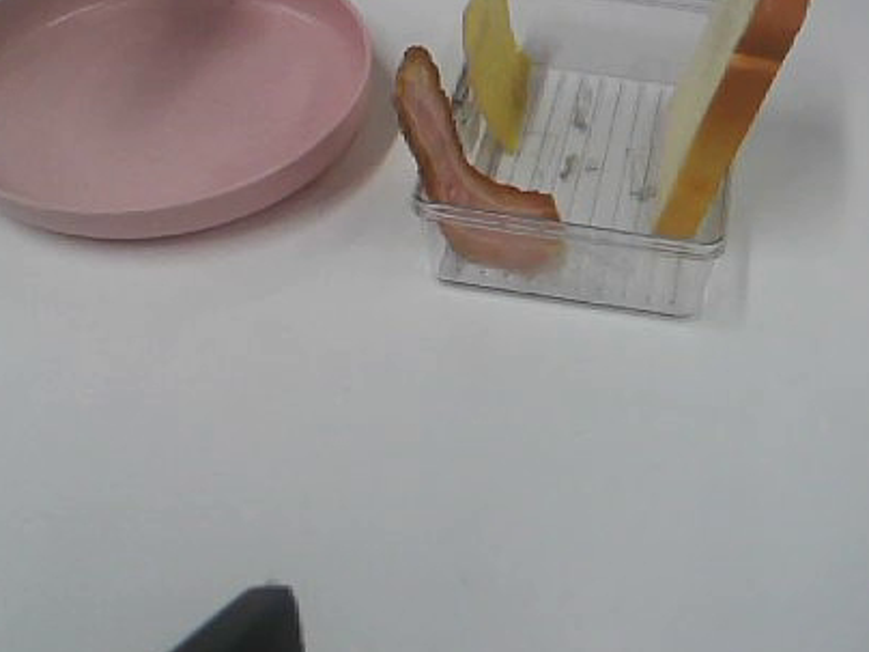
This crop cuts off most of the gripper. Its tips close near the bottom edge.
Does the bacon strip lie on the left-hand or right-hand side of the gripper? Left.
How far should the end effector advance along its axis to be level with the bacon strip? Approx. 35.1 centimeters.
